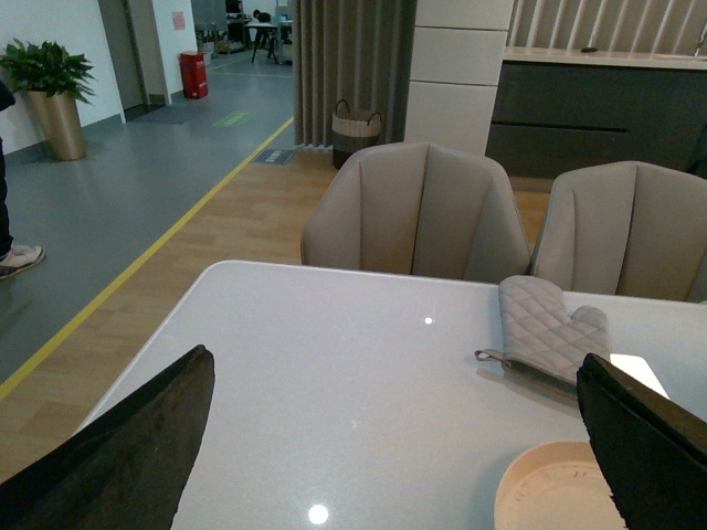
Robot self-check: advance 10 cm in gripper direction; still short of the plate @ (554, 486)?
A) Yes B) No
A)
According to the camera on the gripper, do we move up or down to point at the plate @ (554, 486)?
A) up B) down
B)
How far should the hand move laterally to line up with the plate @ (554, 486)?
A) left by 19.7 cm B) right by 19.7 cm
B)
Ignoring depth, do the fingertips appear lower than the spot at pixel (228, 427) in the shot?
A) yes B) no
B)
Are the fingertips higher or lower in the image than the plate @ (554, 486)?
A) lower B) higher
B)
